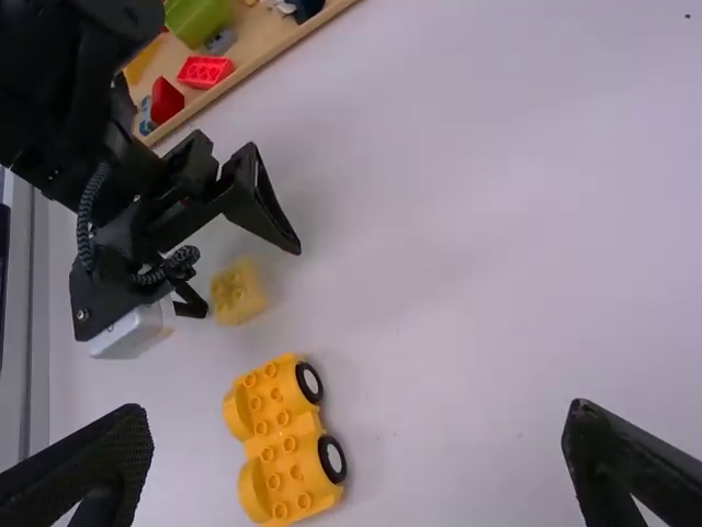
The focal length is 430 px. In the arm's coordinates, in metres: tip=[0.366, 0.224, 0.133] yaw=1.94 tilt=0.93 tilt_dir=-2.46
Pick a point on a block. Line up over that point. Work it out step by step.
Block: pixel (239, 299)
Going straight down, the gripper lands at: (474, 444)
Error right in the picture ≈ -0.154 m
Error up in the picture ≈ 0.101 m
Picture right, in the arm's axes = (cos(yaw), sin(yaw)) = (cos(1.94), sin(1.94)) = (-0.361, 0.933)
Picture up, in the arm's axes = (-sin(yaw), cos(yaw)) = (-0.933, -0.361)
Move = error right × picture right + error up × picture up = -0.154 × (-0.361, 0.933) + 0.101 × (-0.933, -0.361) = (-0.039, -0.180) m
New position = tip + move = (0.366, 0.224) + (-0.039, -0.180) = (0.327, 0.044) m
Length of the move = √((-0.039)² + (-0.180)²) = 0.184 m
Lined up already (within 0.02 m)? 0.184 ≥ 0.02, so no
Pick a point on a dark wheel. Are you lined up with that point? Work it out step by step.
Dark wheel: pixel (332, 458)
Going straight down, the gripper lands at: (474, 444)
Error right in the picture ≈ -0.084 m
Error up in the picture ≈ -0.006 m
Picture right, in the arm's axes = (cos(yaw), sin(yaw)) = (cos(1.94), sin(1.94)) = (-0.361, 0.933)
Picture up, in the arm's axes = (-sin(yaw), cos(yaw)) = (-0.933, -0.361)
Move = error right × picture right + error up × picture up = -0.084 × (-0.361, 0.933) + (-0.006) × (-0.933, -0.361) = (0.036, -0.076) m
New position = tip + move = (0.366, 0.224) + (0.036, -0.076) = (0.402, 0.148) m
Length of the move = √(0.036² + (-0.076)²) = 0.084 m
Lined up (within 0.02 m)? 0.084 ≥ 0.02, so no
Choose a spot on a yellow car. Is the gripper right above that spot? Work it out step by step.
Yellow car: pixel (293, 474)
Going straight down, the gripper lands at: (474, 444)
Error right in the picture ≈ -0.102 m
Error up in the picture ≈ -0.015 m
Picture right, in the arm's axes = (cos(yaw), sin(yaw)) = (cos(1.94), sin(1.94)) = (-0.361, 0.933)
Picture up, in the arm's axes = (-sin(yaw), cos(yaw)) = (-0.933, -0.361)
Move = error right × picture right + error up × picture up = -0.102 × (-0.361, 0.933) + (-0.015) × (-0.933, -0.361) = (0.051, -0.090) m
New position = tip + move = (0.366, 0.224) + (0.051, -0.090) = (0.417, 0.134) m
Length of the move = √(0.051² + (-0.090)²) = 0.103 m
Lined up (within 0.02 m)? 0.103 ≥ 0.02, so no
